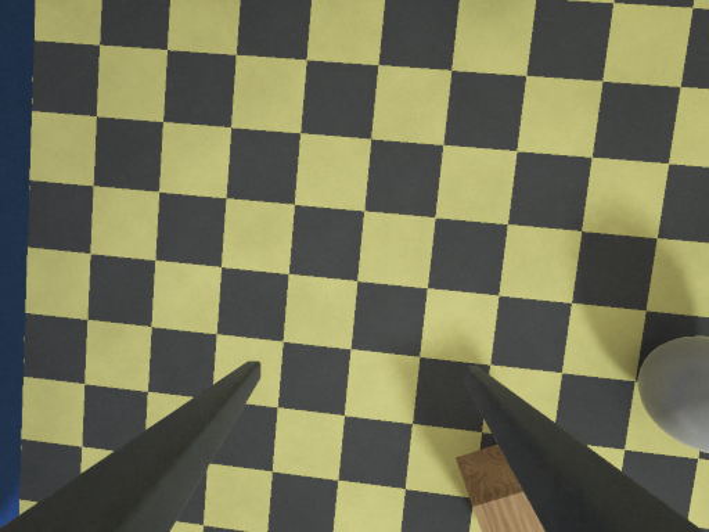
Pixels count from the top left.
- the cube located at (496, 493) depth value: 23.6 centimetres
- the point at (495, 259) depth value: 27.3 centimetres
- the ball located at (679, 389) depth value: 22.3 centimetres
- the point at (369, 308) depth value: 28.1 centimetres
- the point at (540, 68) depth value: 26.2 centimetres
